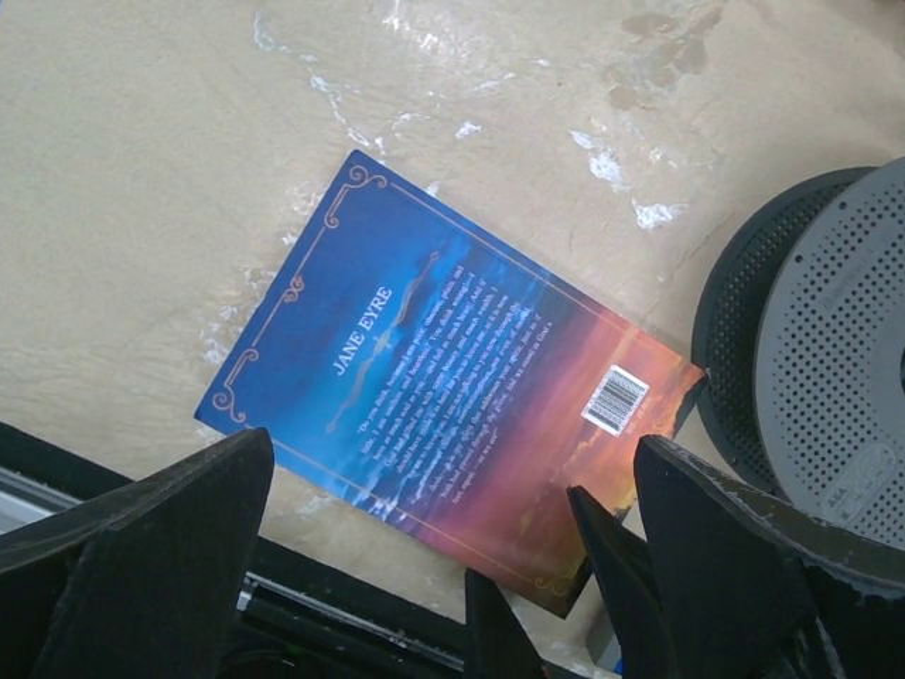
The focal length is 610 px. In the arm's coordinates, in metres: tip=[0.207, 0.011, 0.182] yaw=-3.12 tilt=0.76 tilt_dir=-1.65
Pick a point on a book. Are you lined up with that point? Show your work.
Book: pixel (451, 389)
Going straight down, the gripper lands at: (436, 366)
Error right in the image ≈ 0.007 m
Error up in the image ≈ -0.011 m
Image right, in the arm's axes = (cos(yaw), sin(yaw)) = (cos(-3.12), sin(-3.12)) = (-1.000, -0.022)
Image up, in the arm's axes = (-sin(yaw), cos(yaw)) = (0.022, -1.000)
Move = error right · image right + error up · image up = 0.007 · (-1.000, -0.022) + (-0.011) · (0.022, -1.000) = (-0.007, 0.011) m
Target = tip + move = (0.207, 0.011) + (-0.007, 0.011) = (0.200, 0.022) m
Length of the move = √((-0.007)² + 0.011²) = 0.013 m
Lined up (within 0.02 m)? 0.013 < 0.02, so yes
